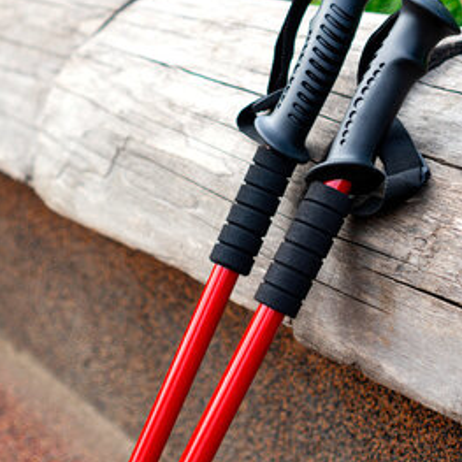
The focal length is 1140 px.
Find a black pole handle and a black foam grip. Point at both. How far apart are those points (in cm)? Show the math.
Black pole handle: pixel (353, 148), depth ~ 84.3 cm
Black foam grip: pixel (303, 250), depth ~ 84.2 cm
Gap in the image plane ~ 8.4 cm
Depth gap = 84.3 - 84.2 = 0.1 cm
Distance = sqrt(gap in the image plane**2 + depth gap**2) = sqrt(8.4**2 + 0.1**2) = 8.4 cm
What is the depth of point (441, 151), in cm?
87.0
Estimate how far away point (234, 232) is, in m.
0.890
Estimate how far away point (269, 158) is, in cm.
88.2
